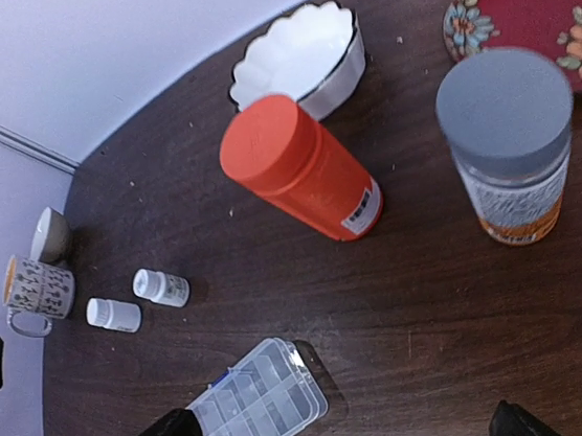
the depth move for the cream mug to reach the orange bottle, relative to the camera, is closer
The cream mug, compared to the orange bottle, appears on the left side in the image.
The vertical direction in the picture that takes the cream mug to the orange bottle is up.
